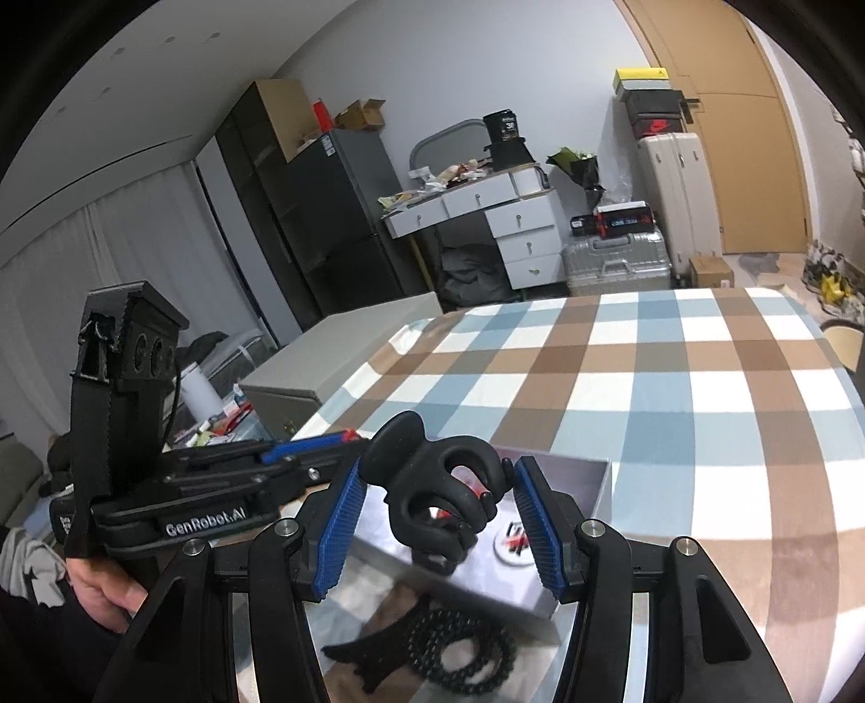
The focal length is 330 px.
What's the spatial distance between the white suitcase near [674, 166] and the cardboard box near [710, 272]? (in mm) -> approx 494 mm
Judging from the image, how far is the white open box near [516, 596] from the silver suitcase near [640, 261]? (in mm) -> My estimate is 1370 mm.
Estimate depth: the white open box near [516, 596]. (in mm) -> That's 174 mm.
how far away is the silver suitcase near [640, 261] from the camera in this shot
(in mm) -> Maybe 1135 mm.
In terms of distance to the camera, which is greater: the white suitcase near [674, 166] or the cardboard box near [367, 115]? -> Looks like the cardboard box.
